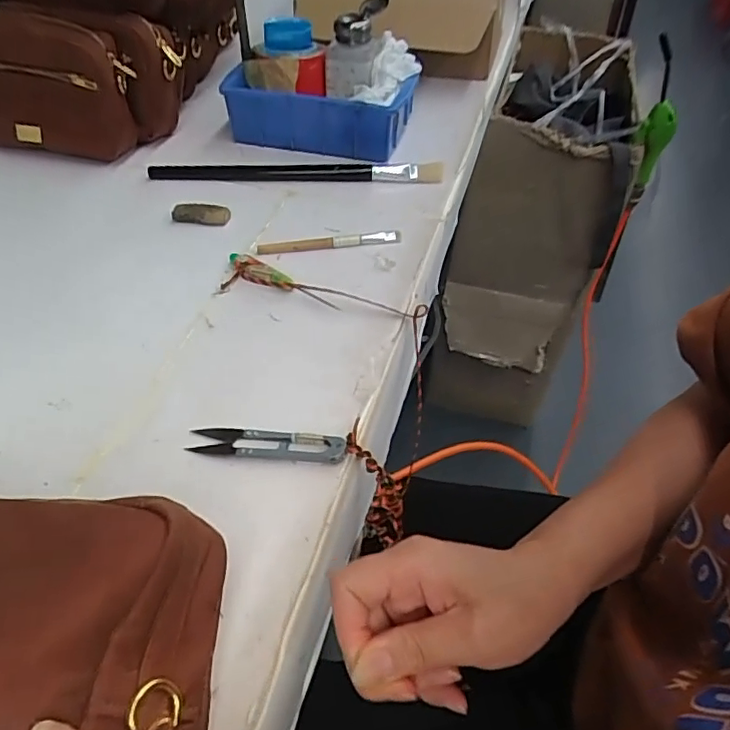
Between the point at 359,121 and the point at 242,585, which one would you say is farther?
the point at 359,121

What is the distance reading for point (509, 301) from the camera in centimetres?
106.2

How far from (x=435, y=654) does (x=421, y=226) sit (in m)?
0.386

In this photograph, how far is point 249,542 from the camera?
0.333 metres

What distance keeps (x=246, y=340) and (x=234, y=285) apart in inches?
2.49

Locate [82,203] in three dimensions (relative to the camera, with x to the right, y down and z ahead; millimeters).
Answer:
(-292, -167, 588)

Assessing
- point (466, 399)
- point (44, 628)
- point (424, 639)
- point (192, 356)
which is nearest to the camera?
point (44, 628)

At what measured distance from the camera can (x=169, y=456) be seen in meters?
0.372

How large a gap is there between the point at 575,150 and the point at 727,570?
0.716 m

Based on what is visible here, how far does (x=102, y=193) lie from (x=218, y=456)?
37.7 centimetres

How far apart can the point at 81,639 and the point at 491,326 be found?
966 millimetres

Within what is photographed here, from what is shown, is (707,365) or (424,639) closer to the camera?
(424,639)

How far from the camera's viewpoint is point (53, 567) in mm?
230

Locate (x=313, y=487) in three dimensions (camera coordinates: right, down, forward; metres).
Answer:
(-0.032, 0.077, 0.357)

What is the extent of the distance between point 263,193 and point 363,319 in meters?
0.217

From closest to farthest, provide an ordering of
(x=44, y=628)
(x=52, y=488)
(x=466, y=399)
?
(x=44, y=628) → (x=52, y=488) → (x=466, y=399)

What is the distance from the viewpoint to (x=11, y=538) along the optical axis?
24.0 cm

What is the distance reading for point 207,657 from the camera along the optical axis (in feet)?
0.840

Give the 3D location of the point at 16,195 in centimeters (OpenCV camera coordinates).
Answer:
(-36.3, -17.6, 59.3)

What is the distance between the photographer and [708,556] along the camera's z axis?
0.270m

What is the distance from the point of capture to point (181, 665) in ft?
0.811

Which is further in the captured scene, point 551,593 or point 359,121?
point 359,121

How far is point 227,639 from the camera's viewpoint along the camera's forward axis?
0.957 ft
